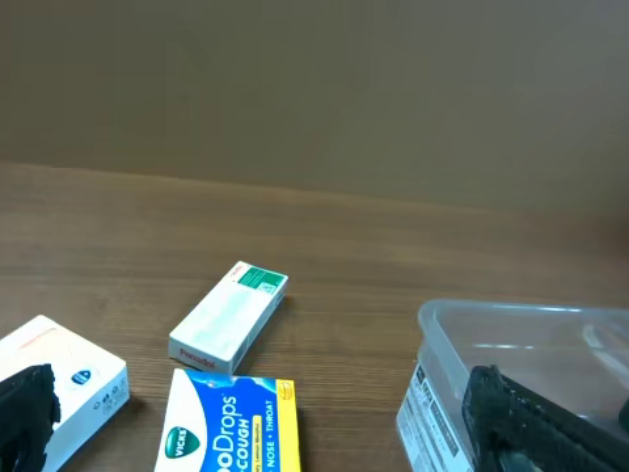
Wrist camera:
How far must the jaws travel forward to reach the level of the white box at (211,340), in inches? Round it. Don't use digits. seven inches
Which way should the end effector shift to line up with the white box at (211,340), left or right? left
